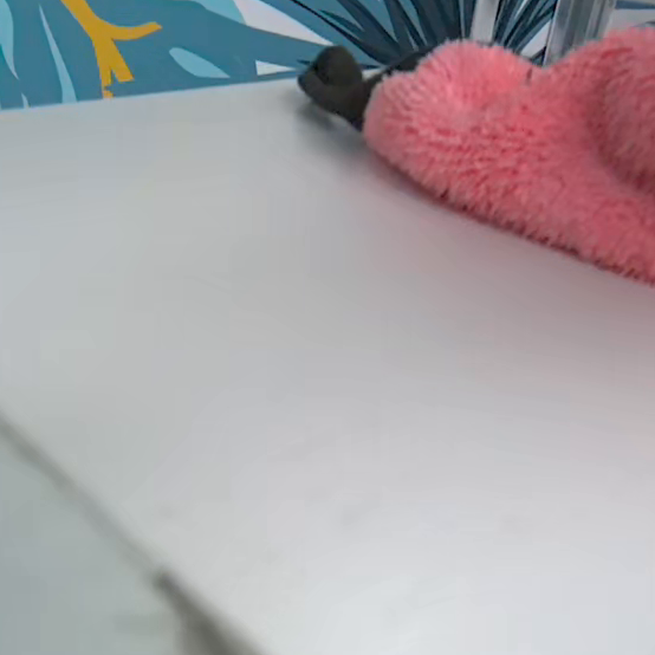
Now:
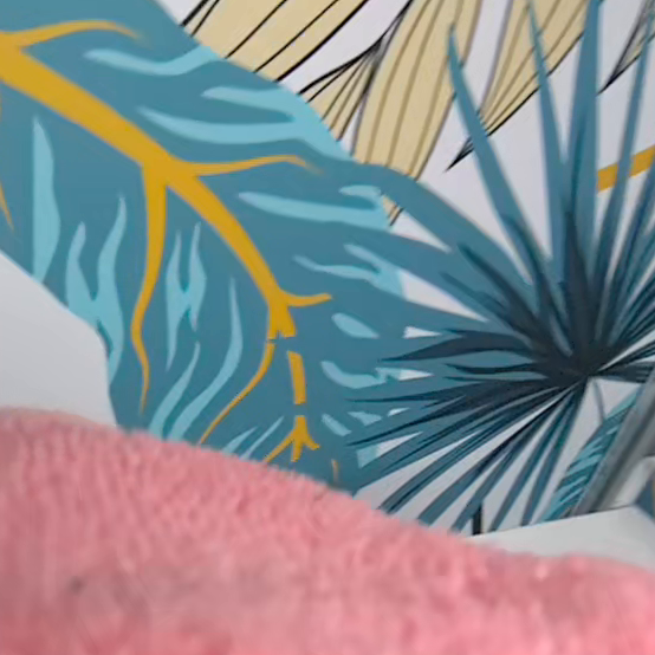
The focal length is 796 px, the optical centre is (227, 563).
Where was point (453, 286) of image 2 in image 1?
[292, 5]
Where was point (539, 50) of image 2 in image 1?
out of view
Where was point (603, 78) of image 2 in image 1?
out of view
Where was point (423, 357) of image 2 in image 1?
hidden
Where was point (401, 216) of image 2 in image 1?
out of view
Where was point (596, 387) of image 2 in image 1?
hidden
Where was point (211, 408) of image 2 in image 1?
hidden
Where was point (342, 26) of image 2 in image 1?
out of view
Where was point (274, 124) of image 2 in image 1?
out of view
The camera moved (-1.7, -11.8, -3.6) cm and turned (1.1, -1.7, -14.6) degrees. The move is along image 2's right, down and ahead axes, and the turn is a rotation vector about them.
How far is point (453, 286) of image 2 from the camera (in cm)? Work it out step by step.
Match in image 1: (292, 5)
Lens distortion: small, but non-square pixels can throw off triangulation
Estimated depth: about 53.2 cm
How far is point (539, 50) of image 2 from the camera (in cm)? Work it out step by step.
Match in image 1: out of view, so can't triangulate
Estimated depth: about 45.1 cm
